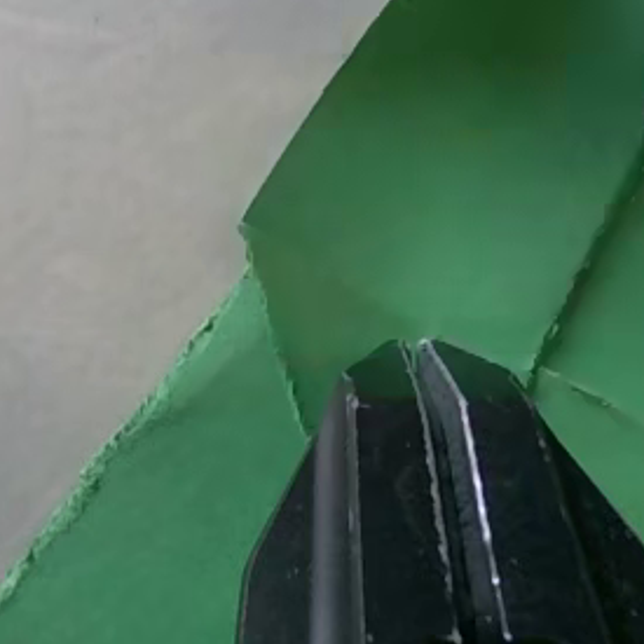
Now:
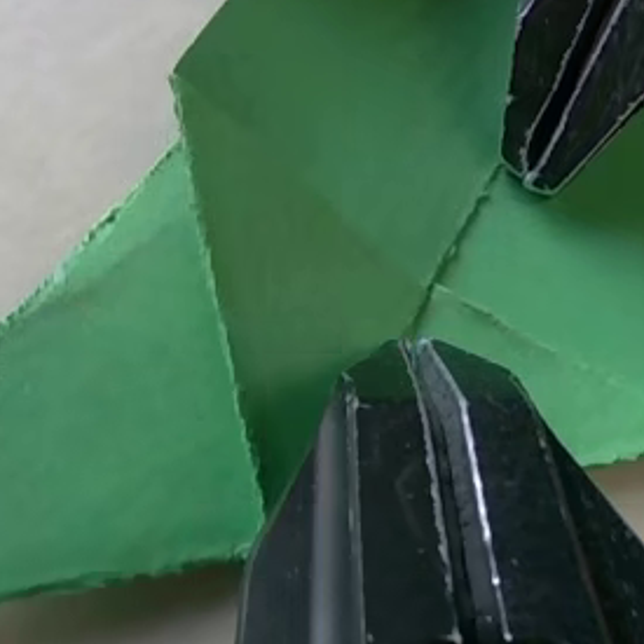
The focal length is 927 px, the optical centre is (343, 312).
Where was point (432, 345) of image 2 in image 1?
on the gripper
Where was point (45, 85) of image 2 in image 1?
[135, 164]
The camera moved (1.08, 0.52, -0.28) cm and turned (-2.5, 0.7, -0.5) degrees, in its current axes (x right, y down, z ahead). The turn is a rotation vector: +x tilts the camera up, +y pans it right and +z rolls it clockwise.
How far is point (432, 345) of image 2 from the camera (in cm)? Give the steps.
In image 1: it moves with the camera, so can't triangulate
Depth ≈ 9.0 cm
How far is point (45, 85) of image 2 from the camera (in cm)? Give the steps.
In image 1: (135, 164)
Lens distortion: small
Without the rotation = (135, 164) rotated by (2.5, -0.7, 0.5) degrees = (123, 120)
Disparity in x = 123 − 45 = 78 px
Pixels from centre = 123 − 343 = -220 px
Depth = (focal length × move right − pixels from centre × move ahead) ÷ disparity = (927 × 1.08 − (-220) × (-0.28)) ÷ 78 = (1001.16 − 61.6) ÷ 78 = 939.56 ÷ 78 = 12.0 cm
